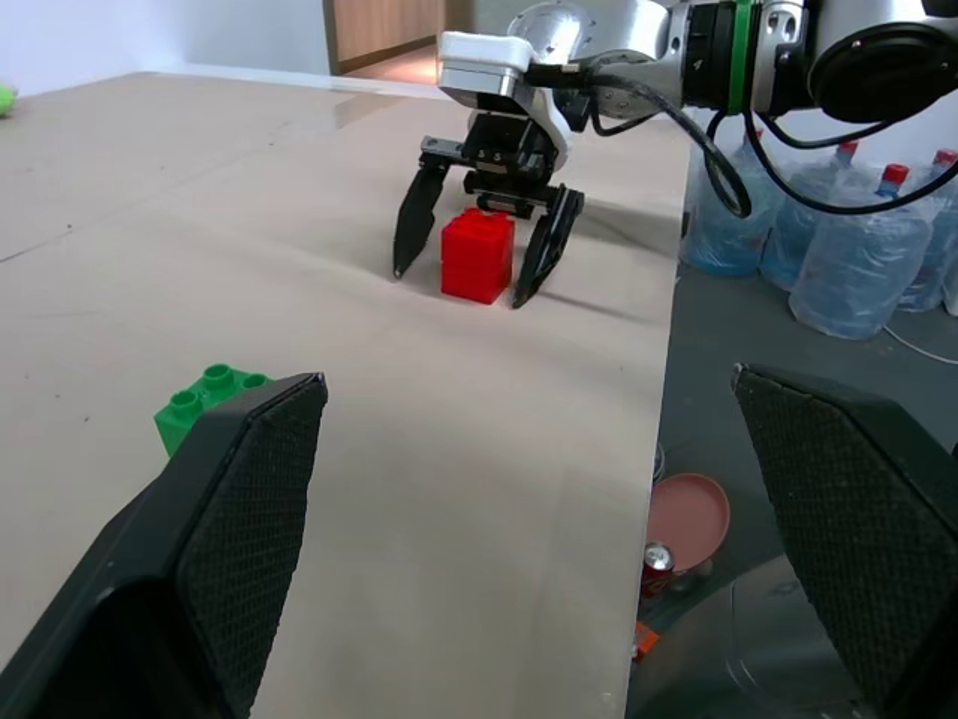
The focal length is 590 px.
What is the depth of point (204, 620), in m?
0.060
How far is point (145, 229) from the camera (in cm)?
37.9
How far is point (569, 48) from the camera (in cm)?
34.0
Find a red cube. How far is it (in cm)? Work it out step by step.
Pixel: (476, 238)
Endpoints: (473, 299), (480, 210)
Apparent size = sqrt((480 - 473)**2 + (299 - 210)**2) = 89 px
Actual size ~ 4.8 cm
Depth = focal length * actual size / apparent size = 590 * 4.8 / 89 = 31.8 cm
